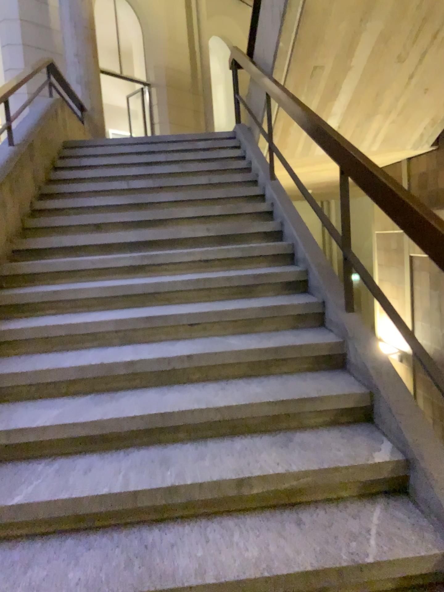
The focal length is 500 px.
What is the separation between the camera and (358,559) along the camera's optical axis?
1.52 m

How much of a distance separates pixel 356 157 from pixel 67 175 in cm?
321

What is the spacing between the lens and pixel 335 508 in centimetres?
182

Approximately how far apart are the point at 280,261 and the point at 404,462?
1681 mm

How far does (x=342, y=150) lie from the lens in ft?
7.79

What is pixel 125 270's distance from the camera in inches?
127

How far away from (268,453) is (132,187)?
306cm

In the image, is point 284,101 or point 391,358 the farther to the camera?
point 284,101

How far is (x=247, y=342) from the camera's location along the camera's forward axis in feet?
8.18

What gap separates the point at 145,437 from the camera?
6.96 ft

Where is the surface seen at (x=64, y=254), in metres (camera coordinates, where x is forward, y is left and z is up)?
(3.39, 1.07, 0.24)

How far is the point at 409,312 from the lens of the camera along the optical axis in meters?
1.91

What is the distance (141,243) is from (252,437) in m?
1.86

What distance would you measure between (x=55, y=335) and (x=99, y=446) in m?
0.81

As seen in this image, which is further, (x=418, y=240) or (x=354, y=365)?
(x=354, y=365)

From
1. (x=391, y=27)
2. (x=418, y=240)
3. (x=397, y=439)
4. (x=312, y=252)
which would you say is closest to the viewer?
(x=418, y=240)

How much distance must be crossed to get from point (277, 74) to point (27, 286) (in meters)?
3.10

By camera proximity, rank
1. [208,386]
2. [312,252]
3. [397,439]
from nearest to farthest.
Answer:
[397,439], [208,386], [312,252]

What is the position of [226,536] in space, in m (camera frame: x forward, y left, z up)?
(1.68, -0.02, -0.84)

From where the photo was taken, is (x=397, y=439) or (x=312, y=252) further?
(x=312, y=252)

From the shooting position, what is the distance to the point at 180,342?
2.59m

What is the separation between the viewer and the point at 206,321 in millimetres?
2758

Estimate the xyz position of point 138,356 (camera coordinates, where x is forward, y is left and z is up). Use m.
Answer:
(2.47, 0.41, -0.33)
